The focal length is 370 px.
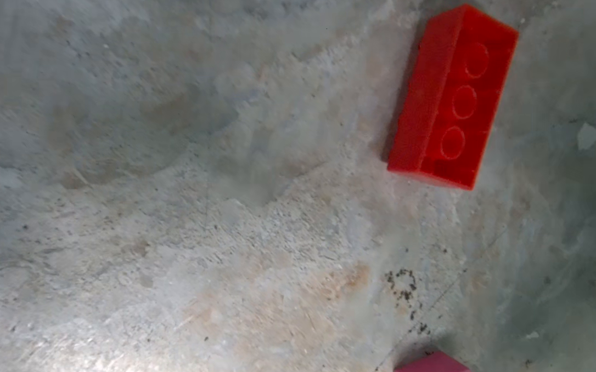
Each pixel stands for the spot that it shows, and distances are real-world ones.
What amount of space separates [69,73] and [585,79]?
0.865ft

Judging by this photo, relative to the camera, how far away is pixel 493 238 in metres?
0.227

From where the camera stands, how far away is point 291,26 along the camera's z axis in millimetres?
160

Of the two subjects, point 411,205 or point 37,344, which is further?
point 411,205

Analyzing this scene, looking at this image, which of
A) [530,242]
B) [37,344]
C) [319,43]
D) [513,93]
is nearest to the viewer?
[37,344]

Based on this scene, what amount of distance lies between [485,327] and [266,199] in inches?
6.20

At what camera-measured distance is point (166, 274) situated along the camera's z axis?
5.65 inches

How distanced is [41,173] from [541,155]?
251mm

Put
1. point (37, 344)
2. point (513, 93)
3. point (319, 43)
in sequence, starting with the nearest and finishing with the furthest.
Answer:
point (37, 344)
point (319, 43)
point (513, 93)

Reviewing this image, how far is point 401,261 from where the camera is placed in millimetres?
200

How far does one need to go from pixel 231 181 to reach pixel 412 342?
0.435ft

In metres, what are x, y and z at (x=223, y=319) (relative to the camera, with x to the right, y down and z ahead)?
(-0.034, 0.056, 0.157)

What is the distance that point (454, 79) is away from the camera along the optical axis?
0.587 feet

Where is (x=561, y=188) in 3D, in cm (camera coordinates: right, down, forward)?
(14.6, 0.3, 24.6)

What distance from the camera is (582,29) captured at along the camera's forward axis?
0.237 metres

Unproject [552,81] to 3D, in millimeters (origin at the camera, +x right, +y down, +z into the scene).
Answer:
(130, -50, 232)

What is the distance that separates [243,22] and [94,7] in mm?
56

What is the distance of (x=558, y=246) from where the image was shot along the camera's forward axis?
9.92 inches

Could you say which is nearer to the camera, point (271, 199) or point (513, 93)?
point (271, 199)

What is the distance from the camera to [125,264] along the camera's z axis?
13.6cm

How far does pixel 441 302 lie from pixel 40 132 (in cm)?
20.8

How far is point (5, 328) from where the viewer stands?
11.7 centimetres

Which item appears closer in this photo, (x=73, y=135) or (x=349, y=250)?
(x=73, y=135)
